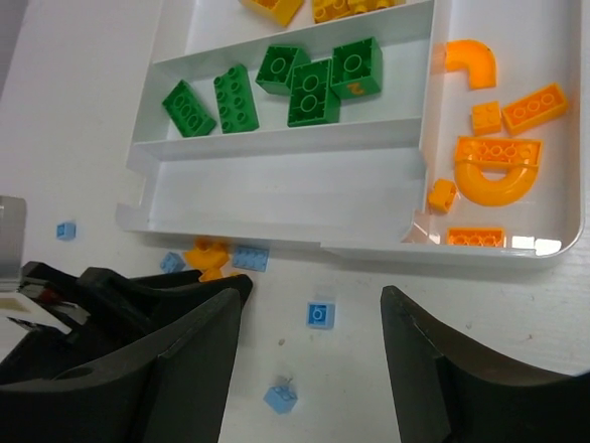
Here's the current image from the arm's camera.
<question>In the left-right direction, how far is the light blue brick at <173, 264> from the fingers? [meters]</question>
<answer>Left by 0.121 meters</answer>
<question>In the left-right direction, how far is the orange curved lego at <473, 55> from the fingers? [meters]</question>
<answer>Right by 0.101 meters</answer>
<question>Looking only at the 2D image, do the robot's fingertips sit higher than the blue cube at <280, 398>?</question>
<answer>Yes</answer>
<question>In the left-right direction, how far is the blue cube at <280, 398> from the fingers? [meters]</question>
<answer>Left by 0.024 meters</answer>
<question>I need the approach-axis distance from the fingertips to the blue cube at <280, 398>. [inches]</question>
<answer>0.4 inches</answer>
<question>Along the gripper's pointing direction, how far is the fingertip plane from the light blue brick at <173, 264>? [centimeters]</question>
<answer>12.2 centimeters</answer>
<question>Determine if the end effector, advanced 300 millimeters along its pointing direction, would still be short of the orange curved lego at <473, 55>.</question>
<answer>No</answer>
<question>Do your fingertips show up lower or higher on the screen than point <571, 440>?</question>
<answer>Higher</answer>
